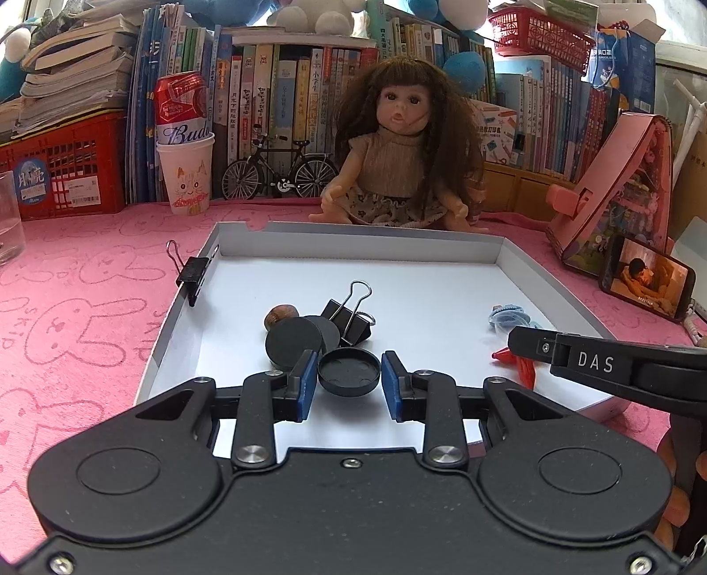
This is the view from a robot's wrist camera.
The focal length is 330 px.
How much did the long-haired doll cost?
I can't tell the doll's price from what I see.

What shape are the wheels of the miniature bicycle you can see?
The bicycle's wheels are round.

distance camera the doll at x=397, y=163
approximately 15.3 inches

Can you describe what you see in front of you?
My black gripper is over a shallow white tray holding a few small items on a pink tablecloth, with a long-haired doll, a miniature bicycle, a can on a paper cup and rows of books behind it, and a phone and a hand-held tool on the right.

I want to know how far the toy bicycle at x=279, y=171 is from the camera.
approximately 17.8 inches

distance from camera to the red hair clip at x=524, y=369?
approximately 7.5 inches

I need to know: is the pink house-shaped box at x=617, y=189 over 5 inches from the camera?
yes

